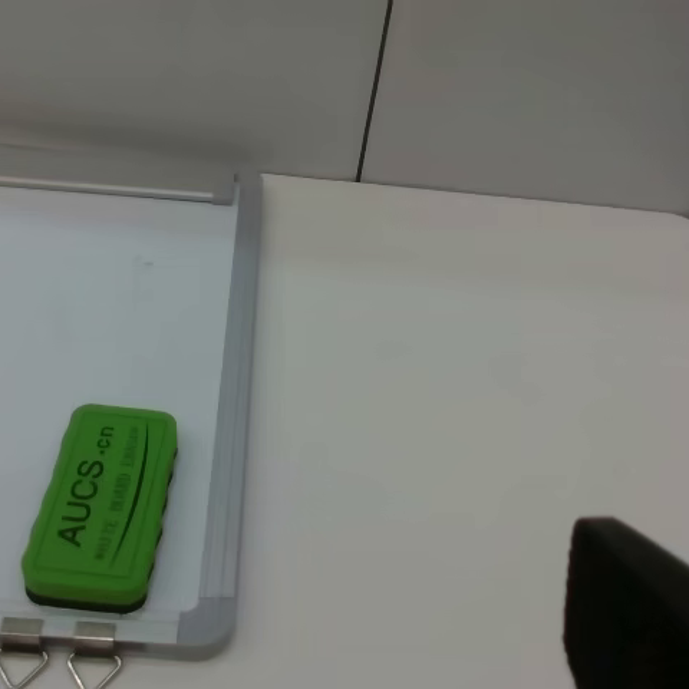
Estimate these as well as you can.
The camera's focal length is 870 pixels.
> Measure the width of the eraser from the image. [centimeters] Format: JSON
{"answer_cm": 5.9}
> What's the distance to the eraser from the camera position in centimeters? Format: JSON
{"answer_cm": 42.3}
